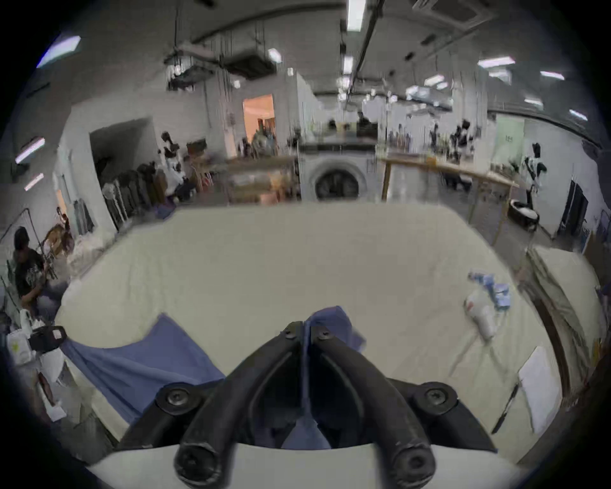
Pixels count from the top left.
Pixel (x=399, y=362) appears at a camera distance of 0.273 m.
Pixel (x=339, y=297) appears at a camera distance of 0.429 m.
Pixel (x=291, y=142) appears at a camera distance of 2.466 m.
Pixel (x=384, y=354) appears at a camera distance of 0.294 m.
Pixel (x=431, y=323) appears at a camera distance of 0.326 m.
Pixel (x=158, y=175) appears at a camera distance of 3.485 m.
